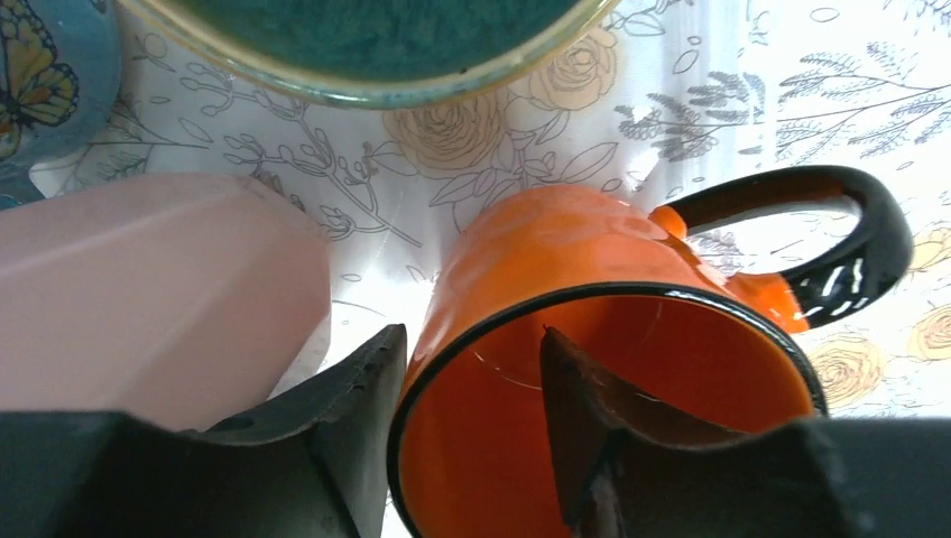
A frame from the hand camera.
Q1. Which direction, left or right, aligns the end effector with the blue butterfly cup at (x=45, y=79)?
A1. To line up with the blue butterfly cup at (x=45, y=79), the gripper must shift left.

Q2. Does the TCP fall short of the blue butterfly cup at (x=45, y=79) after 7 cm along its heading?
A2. No

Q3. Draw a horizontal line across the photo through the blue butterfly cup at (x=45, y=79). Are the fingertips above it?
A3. No.

